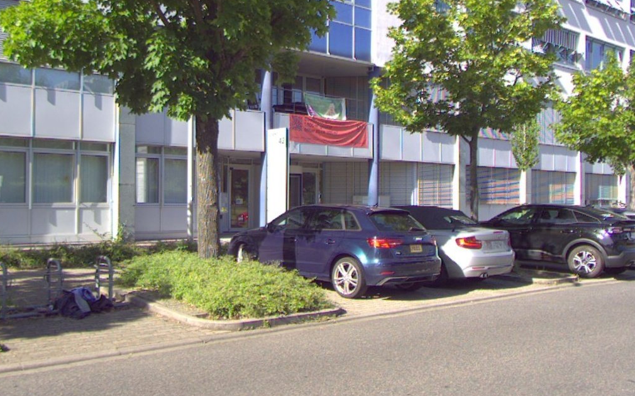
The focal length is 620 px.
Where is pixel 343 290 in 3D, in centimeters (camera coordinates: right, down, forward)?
(38, 141, 1002)

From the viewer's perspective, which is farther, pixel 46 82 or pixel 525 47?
pixel 46 82

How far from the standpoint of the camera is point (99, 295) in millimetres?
7880

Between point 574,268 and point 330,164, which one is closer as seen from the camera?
point 574,268

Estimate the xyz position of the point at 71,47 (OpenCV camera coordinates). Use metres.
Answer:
(-3.63, -2.15, 8.71)

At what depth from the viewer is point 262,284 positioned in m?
8.01

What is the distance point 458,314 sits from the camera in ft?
28.0

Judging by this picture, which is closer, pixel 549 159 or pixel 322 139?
pixel 322 139

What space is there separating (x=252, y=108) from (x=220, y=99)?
39.1 ft

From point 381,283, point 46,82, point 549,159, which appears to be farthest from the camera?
point 549,159

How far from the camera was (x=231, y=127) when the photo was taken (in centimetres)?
2019

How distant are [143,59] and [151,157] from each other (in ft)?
36.1

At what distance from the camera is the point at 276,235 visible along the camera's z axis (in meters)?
11.1

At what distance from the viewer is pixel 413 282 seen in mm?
11210

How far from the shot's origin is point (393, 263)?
9.77 m

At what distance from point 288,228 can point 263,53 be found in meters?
2.96

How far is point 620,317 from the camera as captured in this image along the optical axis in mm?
8843

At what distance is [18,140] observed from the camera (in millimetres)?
15600

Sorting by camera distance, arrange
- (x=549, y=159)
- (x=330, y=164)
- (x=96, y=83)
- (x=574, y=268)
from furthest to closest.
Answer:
(x=549, y=159) → (x=330, y=164) → (x=96, y=83) → (x=574, y=268)

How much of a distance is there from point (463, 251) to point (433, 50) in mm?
4650

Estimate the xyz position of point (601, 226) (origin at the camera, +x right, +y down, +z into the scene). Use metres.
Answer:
(5.85, 0.57, 13.93)

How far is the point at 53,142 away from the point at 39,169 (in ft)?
2.64

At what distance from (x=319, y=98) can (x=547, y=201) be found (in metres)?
16.9
